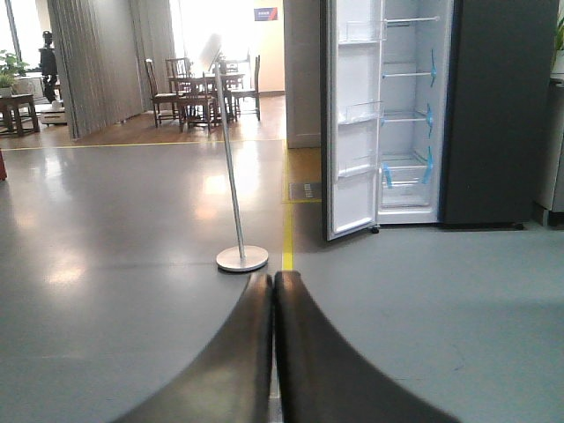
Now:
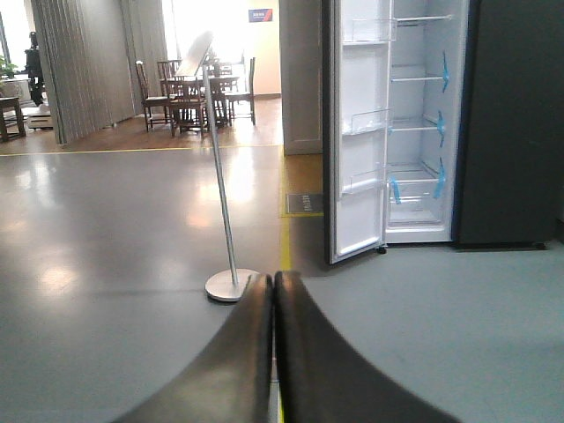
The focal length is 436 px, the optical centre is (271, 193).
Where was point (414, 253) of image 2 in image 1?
[404, 233]
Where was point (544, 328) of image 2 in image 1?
[513, 292]
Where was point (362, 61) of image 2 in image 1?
[356, 58]
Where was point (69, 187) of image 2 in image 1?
[85, 177]
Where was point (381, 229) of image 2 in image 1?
[373, 211]
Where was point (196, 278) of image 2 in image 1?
[206, 253]
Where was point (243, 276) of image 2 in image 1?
[250, 252]
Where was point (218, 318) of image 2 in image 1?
[228, 286]
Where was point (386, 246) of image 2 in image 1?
[378, 226]
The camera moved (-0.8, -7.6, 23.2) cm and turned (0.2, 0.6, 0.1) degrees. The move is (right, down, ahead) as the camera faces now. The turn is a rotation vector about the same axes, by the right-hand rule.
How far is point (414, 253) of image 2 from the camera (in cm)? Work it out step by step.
Match in image 1: (404, 233)
Lens distortion: small
With the camera's turn undone = (404, 233) rotated by (-0.2, -0.6, -0.1) degrees = (399, 234)
Parallax in y = 234 - 253 = -19 px
Pixels from centre = 234 - 193 = 41 px
Depth = (focal length × move down - pixels from centre × move ahead) / parallax = (436 × (-7.6) - 41 × 23.2) / (-19) = (-3313.6 - 951.2) / (-19) = -4264.8 / (-19) = 224.5 cm
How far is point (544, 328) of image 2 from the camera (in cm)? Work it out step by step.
Match in image 1: (513, 292)
Lens distortion: small
With the camera's turn undone = (513, 292) rotated by (-0.2, -0.6, -0.1) degrees = (507, 293)
Parallax in x = 507 - 544 = -37 px
Pixels from centre = 507 - 271 = 236 px
Depth = (focal length × move right - pixels from centre × move ahead) / parallax = (436 × (-0.8) - 236 × 23.2) / (-37) = (-348.8 - 5475.2) / (-37) = -5824 / (-37) = 157.4 cm
